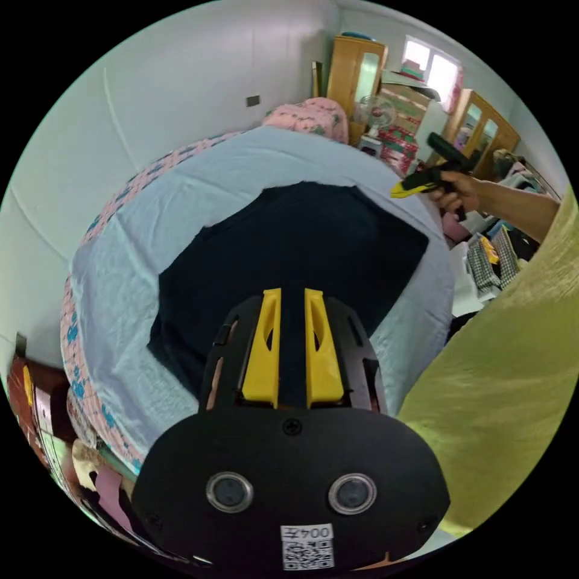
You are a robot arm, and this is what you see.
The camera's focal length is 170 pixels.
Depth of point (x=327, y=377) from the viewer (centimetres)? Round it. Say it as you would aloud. Seven centimetres.
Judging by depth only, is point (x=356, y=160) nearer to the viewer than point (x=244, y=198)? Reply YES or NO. NO.
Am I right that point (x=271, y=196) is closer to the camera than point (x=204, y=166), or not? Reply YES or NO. YES.
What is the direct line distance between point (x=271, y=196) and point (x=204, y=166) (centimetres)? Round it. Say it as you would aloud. Thirty-six centimetres.
